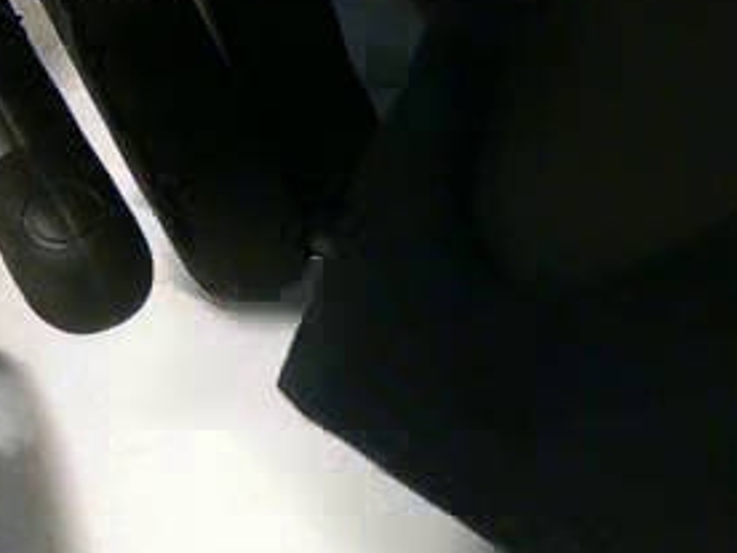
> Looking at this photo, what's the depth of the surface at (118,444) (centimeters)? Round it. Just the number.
38
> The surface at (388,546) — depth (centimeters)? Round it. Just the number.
27
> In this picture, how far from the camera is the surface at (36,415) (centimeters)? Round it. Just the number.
44
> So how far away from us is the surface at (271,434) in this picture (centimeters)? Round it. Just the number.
32
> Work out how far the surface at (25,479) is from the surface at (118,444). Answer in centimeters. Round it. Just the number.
5
